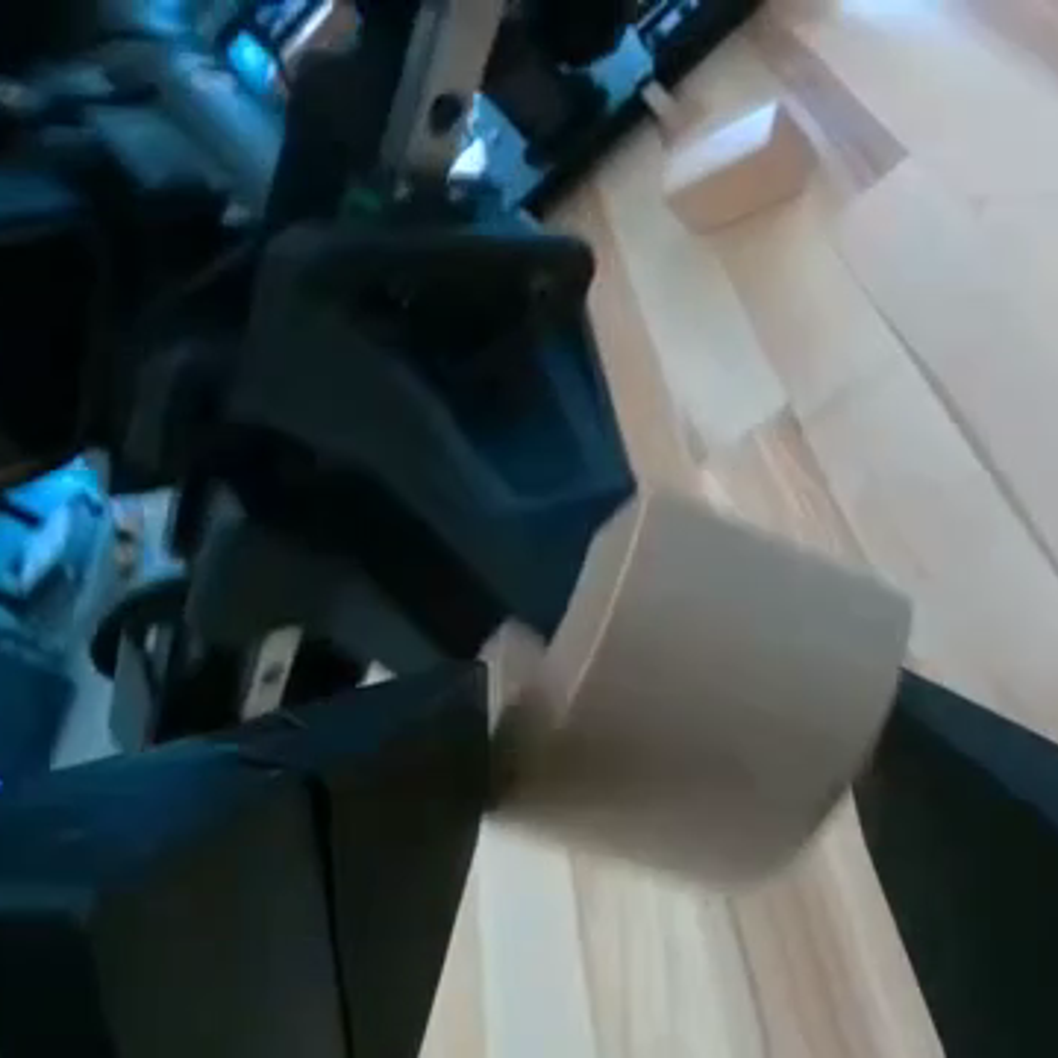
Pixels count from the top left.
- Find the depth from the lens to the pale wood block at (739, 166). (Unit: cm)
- about 41.9 cm
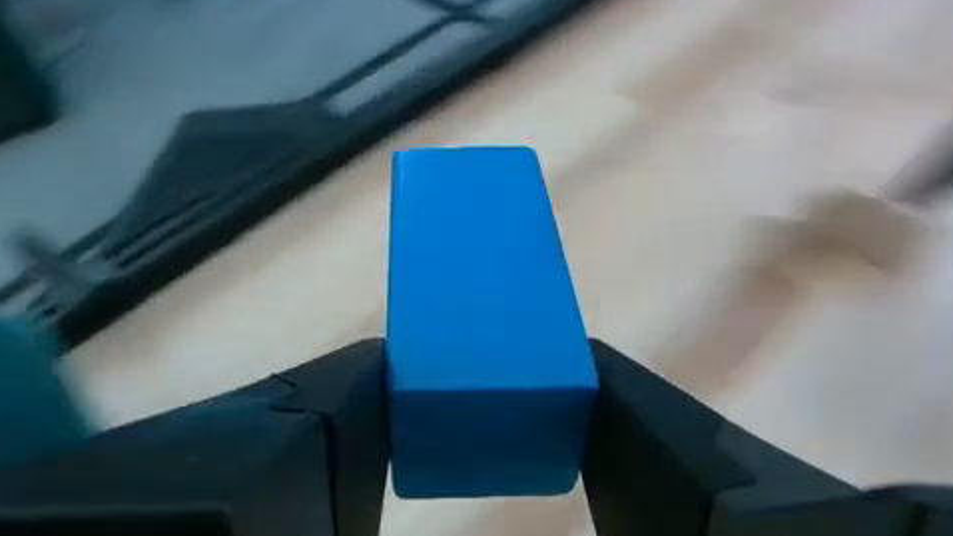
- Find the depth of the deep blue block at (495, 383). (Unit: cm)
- about 8.8 cm
